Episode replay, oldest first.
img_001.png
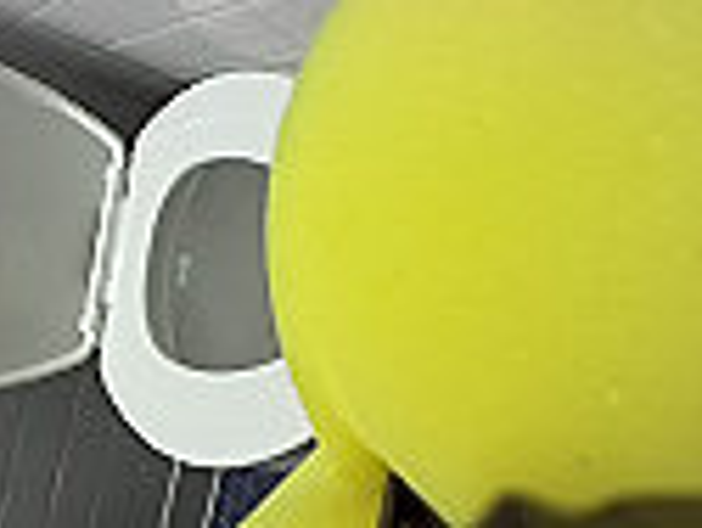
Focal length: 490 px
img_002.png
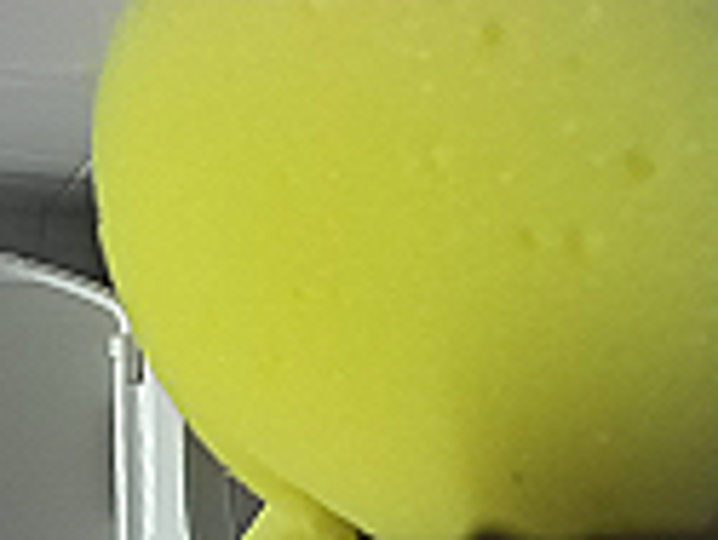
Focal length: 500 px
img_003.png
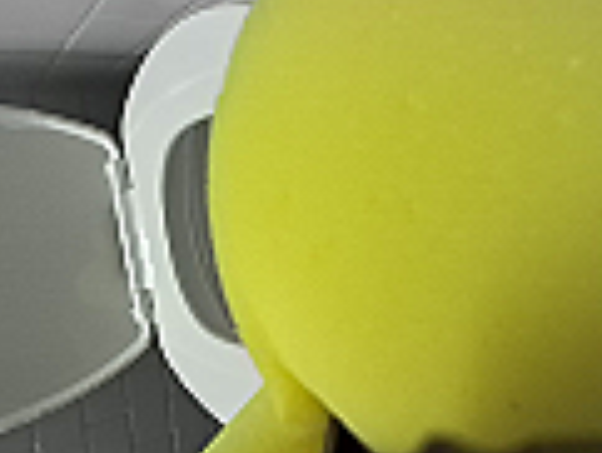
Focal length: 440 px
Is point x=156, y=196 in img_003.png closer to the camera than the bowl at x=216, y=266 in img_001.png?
Yep.
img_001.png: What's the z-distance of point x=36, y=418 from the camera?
829 mm.
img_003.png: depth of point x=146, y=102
466 mm.
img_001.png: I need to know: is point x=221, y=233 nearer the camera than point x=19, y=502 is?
Yep.
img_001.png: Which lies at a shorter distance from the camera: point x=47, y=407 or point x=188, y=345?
Point x=188, y=345.
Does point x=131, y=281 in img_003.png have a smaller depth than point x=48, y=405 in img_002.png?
Nope.
